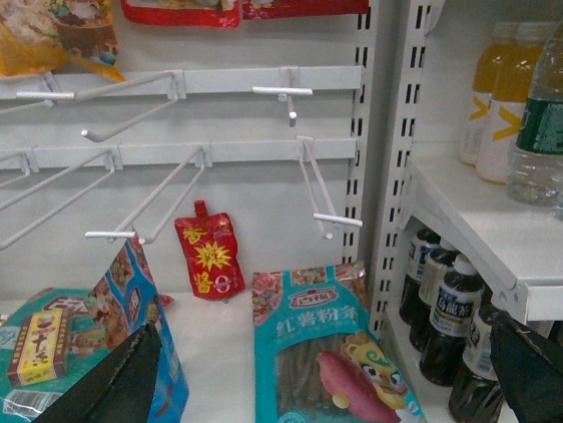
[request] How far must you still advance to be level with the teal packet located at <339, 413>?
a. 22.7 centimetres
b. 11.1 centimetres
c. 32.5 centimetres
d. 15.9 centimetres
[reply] a. 22.7 centimetres
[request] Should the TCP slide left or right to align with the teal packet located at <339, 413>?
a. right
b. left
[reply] a. right
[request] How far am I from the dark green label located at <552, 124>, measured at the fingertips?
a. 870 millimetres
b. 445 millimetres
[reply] b. 445 millimetres
